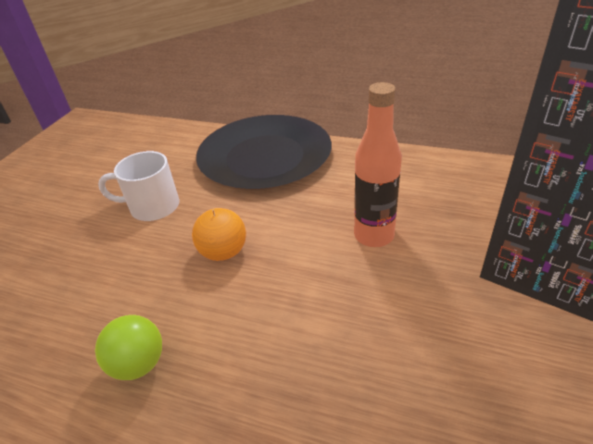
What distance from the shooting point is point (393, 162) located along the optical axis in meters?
0.567

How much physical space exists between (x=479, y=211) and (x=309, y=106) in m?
1.936

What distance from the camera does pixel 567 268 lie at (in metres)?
0.379

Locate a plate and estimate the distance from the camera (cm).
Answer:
[263,151], 86.7 cm

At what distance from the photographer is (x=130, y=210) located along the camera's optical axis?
0.745 meters

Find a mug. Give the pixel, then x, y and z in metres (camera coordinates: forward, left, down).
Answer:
[145, 191], at (0.703, 0.234, -0.047)

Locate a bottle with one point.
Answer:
[377,171]

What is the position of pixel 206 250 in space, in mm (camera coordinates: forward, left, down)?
(621, 124, 39)

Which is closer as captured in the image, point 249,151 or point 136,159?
point 136,159

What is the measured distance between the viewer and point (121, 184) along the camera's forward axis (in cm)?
70.1

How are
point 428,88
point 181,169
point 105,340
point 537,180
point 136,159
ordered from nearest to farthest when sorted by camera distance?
point 537,180 → point 105,340 → point 136,159 → point 181,169 → point 428,88

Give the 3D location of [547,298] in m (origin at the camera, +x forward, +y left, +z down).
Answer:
(0.409, -0.227, 0.069)

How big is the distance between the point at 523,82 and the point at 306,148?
7.221 feet

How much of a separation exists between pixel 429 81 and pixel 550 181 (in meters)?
2.499

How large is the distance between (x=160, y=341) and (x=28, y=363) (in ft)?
0.589

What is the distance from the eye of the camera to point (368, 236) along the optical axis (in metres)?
0.646

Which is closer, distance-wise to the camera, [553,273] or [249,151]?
[553,273]

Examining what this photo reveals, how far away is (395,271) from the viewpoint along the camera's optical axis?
2.032 ft

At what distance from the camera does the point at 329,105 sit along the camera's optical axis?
98.82 inches

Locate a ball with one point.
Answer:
(129, 347)

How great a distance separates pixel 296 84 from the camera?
9.013 ft
